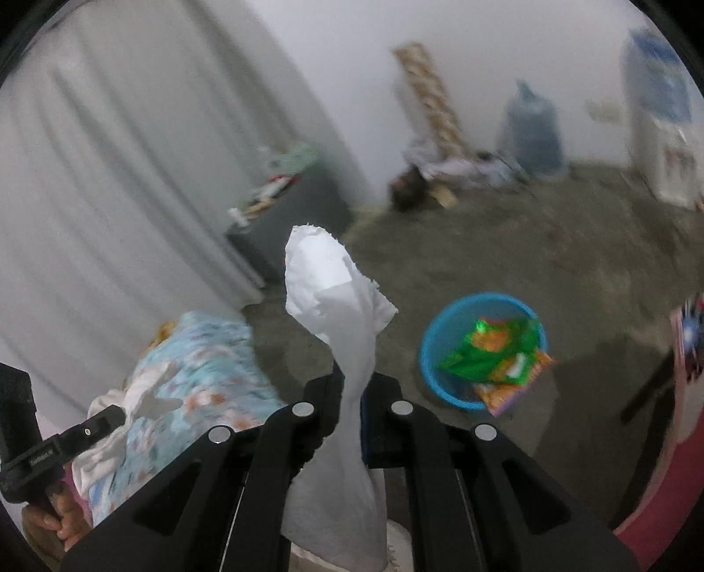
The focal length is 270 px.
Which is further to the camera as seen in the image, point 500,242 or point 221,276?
point 221,276

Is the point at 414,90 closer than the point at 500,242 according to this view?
No

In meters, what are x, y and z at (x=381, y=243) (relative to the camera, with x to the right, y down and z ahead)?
(0.152, -0.219, 1.266)

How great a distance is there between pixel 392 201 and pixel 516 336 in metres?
1.108

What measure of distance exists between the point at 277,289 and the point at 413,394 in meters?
1.003

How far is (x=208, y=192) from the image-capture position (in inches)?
48.29

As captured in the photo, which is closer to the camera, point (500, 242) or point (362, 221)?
point (500, 242)

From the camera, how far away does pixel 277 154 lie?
1298 millimetres

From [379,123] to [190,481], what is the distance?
1.654 meters

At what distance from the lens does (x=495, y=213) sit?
3.285 ft

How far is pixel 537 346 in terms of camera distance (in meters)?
0.382

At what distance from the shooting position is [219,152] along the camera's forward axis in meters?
1.207

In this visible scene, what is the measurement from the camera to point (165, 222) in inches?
41.24

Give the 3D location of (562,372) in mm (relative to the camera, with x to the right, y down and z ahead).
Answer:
(536, 205, 502)

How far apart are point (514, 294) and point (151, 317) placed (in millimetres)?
1511

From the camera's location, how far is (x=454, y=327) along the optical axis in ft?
1.918

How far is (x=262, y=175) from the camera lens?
143.1 cm

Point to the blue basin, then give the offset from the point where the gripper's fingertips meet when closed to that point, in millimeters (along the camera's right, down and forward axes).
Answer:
[434, 348], offset (183, 89, 430)
